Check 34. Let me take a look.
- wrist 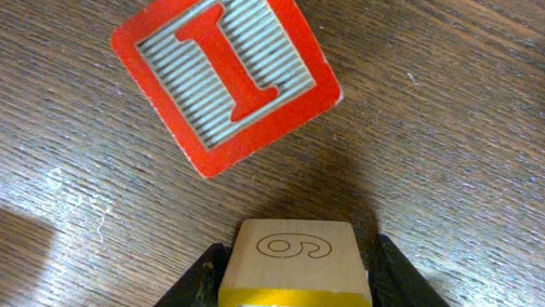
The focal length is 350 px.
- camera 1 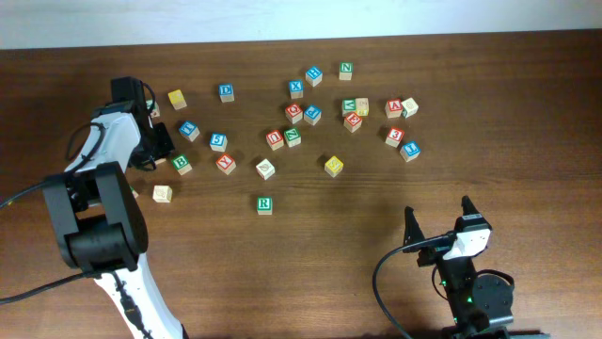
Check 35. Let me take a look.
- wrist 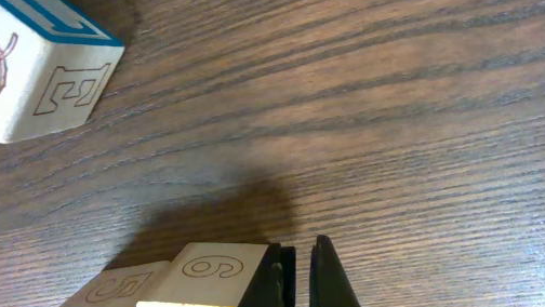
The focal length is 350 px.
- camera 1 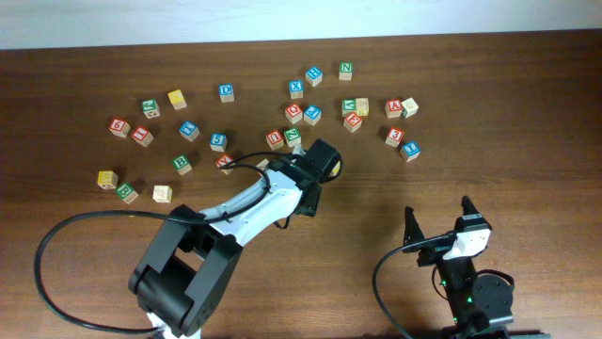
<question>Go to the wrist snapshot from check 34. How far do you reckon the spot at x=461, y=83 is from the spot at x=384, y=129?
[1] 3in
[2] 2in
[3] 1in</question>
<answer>[3] 1in</answer>
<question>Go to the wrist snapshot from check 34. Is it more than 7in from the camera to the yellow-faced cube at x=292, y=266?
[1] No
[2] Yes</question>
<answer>[1] No</answer>
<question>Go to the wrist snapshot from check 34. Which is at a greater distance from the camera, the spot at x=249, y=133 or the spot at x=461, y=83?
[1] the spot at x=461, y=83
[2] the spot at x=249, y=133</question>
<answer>[1] the spot at x=461, y=83</answer>
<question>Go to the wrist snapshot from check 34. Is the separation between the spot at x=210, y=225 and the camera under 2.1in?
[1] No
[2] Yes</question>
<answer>[1] No</answer>
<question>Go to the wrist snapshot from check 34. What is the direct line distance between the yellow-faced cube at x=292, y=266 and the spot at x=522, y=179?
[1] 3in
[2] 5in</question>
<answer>[1] 3in</answer>
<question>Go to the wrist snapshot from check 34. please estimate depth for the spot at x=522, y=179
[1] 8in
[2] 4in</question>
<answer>[2] 4in</answer>
